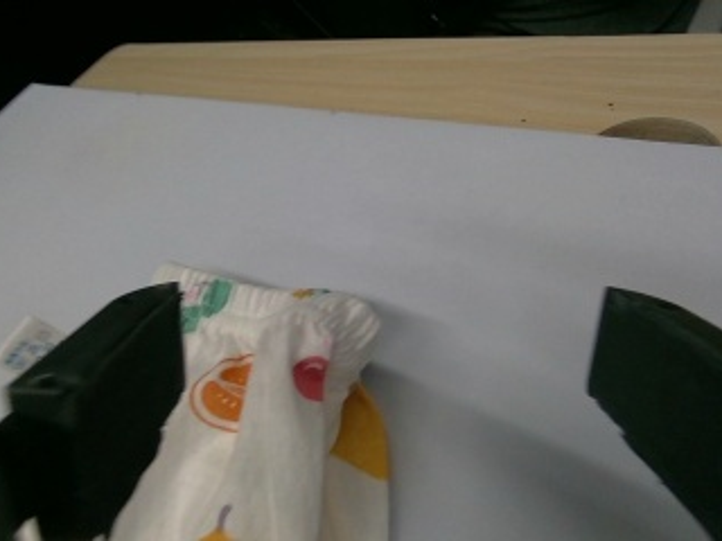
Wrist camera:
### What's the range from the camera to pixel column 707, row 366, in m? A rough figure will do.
0.07 metres

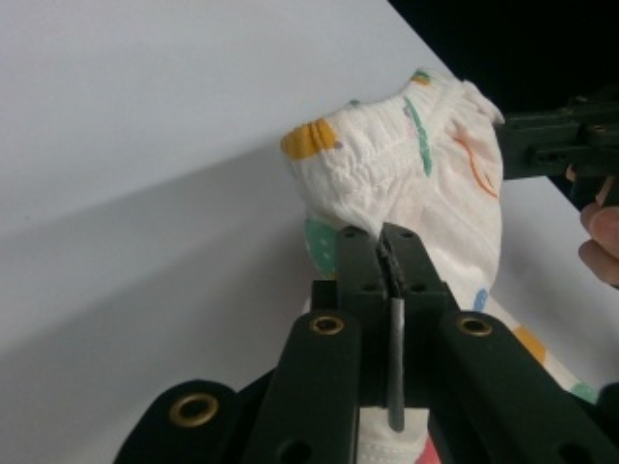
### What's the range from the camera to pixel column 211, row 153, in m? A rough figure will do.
0.19 metres

